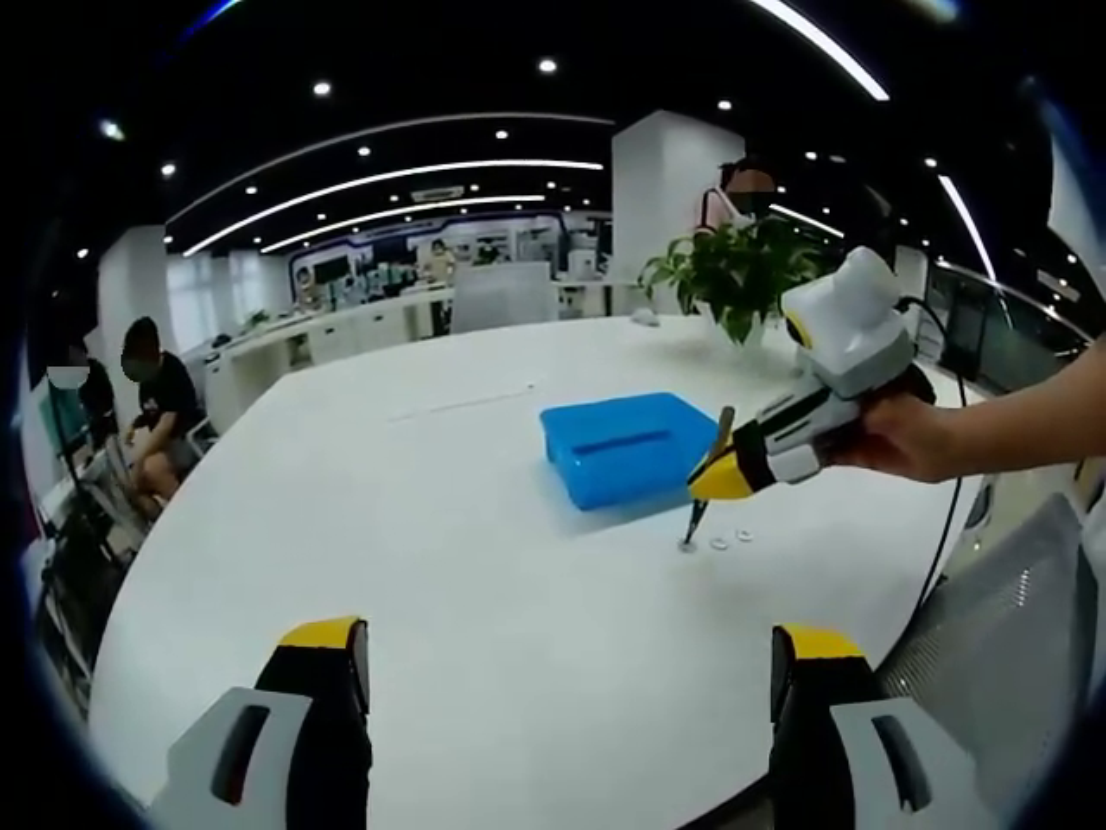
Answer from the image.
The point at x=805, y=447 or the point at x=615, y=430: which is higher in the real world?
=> the point at x=805, y=447
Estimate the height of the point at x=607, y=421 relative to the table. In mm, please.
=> 32 mm
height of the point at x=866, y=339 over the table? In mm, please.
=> 193 mm
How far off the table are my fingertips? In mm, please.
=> 111 mm
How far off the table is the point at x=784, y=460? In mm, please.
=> 110 mm
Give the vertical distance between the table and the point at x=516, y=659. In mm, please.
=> 0 mm
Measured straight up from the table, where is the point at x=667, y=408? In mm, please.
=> 37 mm
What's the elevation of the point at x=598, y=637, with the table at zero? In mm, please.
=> 0 mm
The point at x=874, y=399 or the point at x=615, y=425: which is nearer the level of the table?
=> the point at x=615, y=425
